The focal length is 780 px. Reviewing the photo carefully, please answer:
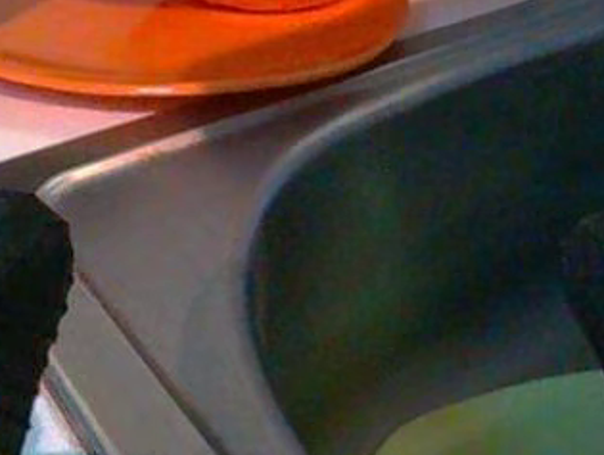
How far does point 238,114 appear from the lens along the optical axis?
0.874 feet

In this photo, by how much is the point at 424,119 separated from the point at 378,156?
27 millimetres

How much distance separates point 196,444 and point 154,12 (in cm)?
22.2

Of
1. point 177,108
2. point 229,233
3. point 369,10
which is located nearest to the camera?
point 229,233

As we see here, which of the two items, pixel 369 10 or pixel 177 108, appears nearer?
pixel 177 108

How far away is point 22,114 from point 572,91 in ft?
0.786

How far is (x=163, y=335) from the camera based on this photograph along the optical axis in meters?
0.185

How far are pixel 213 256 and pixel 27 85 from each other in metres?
0.121

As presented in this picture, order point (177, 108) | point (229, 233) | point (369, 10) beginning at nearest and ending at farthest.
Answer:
point (229, 233) < point (177, 108) < point (369, 10)

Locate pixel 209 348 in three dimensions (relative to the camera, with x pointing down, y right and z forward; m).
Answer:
(0.029, -0.022, 0.183)

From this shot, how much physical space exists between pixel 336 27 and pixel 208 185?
4.50 inches

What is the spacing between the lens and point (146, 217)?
0.220m

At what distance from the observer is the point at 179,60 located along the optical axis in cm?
29.1

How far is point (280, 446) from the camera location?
16.2cm

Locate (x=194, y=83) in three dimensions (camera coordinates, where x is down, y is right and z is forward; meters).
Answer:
(-0.047, -0.035, 0.248)

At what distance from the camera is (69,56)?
28.9 centimetres

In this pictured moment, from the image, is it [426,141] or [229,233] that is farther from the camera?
[426,141]

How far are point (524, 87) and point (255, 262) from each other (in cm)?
17.4

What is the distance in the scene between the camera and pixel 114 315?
190 millimetres

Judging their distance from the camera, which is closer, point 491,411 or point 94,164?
point 94,164

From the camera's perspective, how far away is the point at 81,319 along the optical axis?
0.612ft

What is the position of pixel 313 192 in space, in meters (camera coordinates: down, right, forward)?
(-0.011, 0.004, 0.261)

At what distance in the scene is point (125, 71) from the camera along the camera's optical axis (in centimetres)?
27.5
